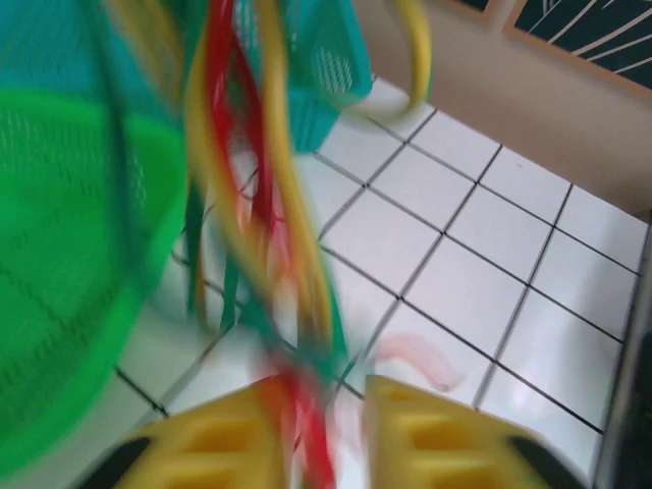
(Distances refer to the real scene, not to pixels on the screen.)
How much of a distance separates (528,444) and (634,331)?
439 mm

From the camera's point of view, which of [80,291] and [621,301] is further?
[621,301]

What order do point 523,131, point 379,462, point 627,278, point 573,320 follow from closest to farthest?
point 379,462
point 573,320
point 627,278
point 523,131

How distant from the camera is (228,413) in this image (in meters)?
0.073

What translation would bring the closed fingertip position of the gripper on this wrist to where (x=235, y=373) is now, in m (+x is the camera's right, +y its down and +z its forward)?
(-0.072, 0.066, 0.226)

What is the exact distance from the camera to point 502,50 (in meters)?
0.517

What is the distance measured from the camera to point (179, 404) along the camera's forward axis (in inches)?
11.84

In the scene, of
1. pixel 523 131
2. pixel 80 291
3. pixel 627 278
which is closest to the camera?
pixel 80 291

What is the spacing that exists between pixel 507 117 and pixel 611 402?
0.381 metres

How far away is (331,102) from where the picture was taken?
0.371 metres

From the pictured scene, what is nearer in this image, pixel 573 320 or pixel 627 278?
pixel 573 320

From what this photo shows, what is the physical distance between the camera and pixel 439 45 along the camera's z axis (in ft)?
1.827

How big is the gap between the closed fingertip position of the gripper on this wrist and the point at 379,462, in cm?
3.3

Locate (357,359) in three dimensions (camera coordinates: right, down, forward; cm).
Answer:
(2.8, 9.5, 34.1)

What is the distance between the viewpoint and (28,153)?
0.353 meters

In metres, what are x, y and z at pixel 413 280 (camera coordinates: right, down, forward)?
(0.087, 0.033, 0.394)

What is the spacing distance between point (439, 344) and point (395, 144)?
0.260m

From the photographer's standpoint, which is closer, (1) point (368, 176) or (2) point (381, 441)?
(2) point (381, 441)

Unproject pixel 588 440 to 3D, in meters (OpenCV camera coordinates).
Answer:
(0.219, 0.161, 0.330)

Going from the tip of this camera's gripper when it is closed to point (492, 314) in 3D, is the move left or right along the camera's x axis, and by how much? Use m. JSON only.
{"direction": "right", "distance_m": 0.160}

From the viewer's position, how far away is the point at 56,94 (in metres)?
0.322

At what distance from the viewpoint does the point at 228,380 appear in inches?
12.43

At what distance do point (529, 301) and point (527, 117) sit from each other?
28.3 centimetres

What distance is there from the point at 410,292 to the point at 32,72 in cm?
44.2

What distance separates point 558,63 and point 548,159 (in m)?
0.127

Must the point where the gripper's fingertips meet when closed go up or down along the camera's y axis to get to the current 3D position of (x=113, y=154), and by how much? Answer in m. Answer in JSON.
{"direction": "up", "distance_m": 0.110}

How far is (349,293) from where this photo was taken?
0.375 metres
